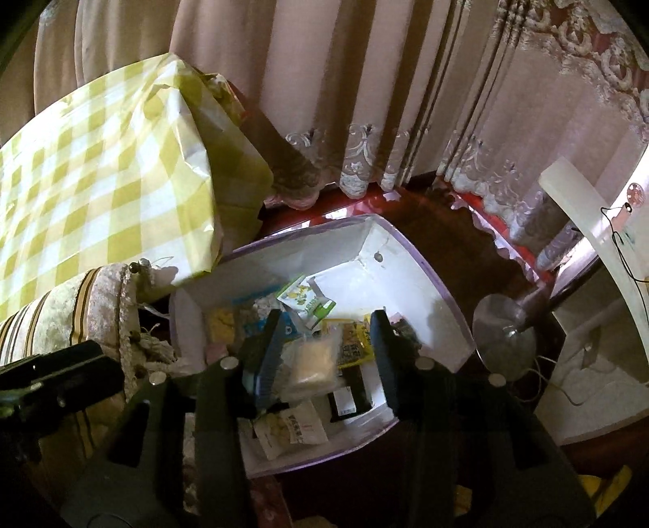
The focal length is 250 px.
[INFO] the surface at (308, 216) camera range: 47.2in
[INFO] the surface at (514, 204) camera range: 43.8in
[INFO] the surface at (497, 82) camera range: 32.2in
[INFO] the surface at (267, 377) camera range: 3.1in
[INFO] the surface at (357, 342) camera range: 13.2in
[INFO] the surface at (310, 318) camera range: 14.5in
